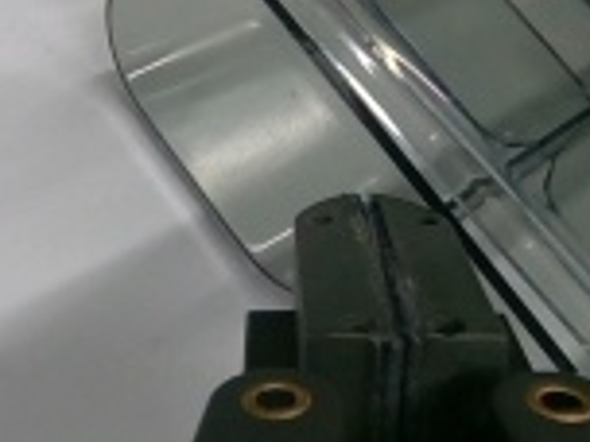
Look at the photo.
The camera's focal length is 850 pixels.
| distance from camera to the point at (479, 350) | 7.7 centimeters. |
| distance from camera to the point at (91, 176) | 13.8 centimeters. |
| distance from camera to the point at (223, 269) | 13.9 centimeters. |
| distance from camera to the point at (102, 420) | 12.1 centimeters. |
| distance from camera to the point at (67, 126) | 14.1 centimeters. |
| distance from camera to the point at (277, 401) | 7.3 centimeters. |
